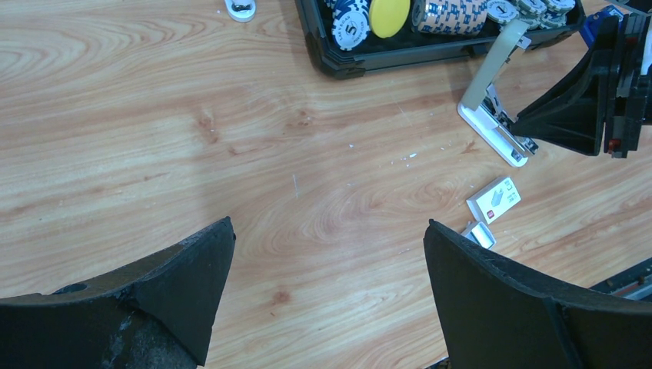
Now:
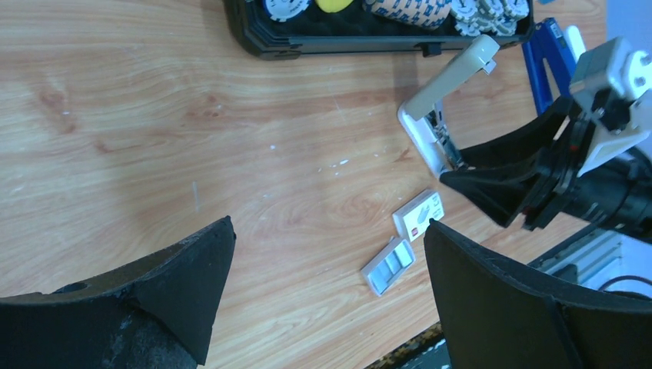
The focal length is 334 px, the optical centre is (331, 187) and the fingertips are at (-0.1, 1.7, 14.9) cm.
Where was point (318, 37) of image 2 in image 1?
[376, 53]
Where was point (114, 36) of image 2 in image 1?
[239, 79]
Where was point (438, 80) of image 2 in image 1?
[483, 66]
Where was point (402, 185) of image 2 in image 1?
[472, 174]
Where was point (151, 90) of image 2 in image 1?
[262, 110]
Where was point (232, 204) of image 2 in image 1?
[323, 191]
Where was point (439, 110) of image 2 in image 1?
[493, 96]
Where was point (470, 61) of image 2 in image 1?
[506, 42]
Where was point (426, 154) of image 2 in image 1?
[491, 140]
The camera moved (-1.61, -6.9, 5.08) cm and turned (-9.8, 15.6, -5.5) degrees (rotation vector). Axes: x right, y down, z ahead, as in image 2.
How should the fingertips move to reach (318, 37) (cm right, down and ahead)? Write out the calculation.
Same point in image 1: (376, 53)
Lens distortion: small
With the camera's turn undone = (376, 53) rotated by (9.8, -15.6, 5.5) degrees = (301, -17)
Parallax in y = -17 - 37 = -54 px
Pixels from centre = -17 - 187 = -204 px
Depth = (focal length * move down - pixels from centre * move ahead) / parallax = (334 * (-6.9) - (-204) * 5.08) / (-54) = (-2304.6 - (-1036.32)) / (-54) = -1268.28 / (-54) = 23.5 cm
Right of the camera = (x - centre x) * depth / focal length = (318 - 331) * 23.5 / 334 = -0.9 cm
Down from the camera = (y - centre y) * depth / focal length = (37 - 187) * 23.5 / 334 = -10.6 cm
Offset = (right, down, depth) - fingertips = (-0.9, -10.6, 23.5) - (-0.1, 1.7, 14.9) = (-0.8, -12.3, 8.6) cm
If I closed now, would that point be between the fingertips? no
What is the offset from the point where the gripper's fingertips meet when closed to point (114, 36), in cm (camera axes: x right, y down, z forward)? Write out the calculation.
Same point in image 1: (239, 79)
Lens distortion: small
With the camera's turn undone = (239, 79) rotated by (9.8, -15.6, 5.5) degrees = (134, -23)
Parallax in y = -23 - 36 = -59 px
Pixels from centre = -23 - 187 = -210 px
Depth = (focal length * move down - pixels from centre * move ahead) / parallax = (334 * (-6.9) - (-210) * 5.08) / (-59) = (-2304.6 - (-1066.8)) / (-59) = -1237.8 / (-59) = 21.0 cm
Right of the camera ≈ -13.9 cm
Down from the camera ≈ -9.7 cm
Offset = (right, down, depth) - fingertips = (-13.9, -9.7, 21.0) - (-0.1, 1.7, 14.9) = (-13.8, -11.4, 6.1) cm
If I closed now, would that point be between the fingertips? no
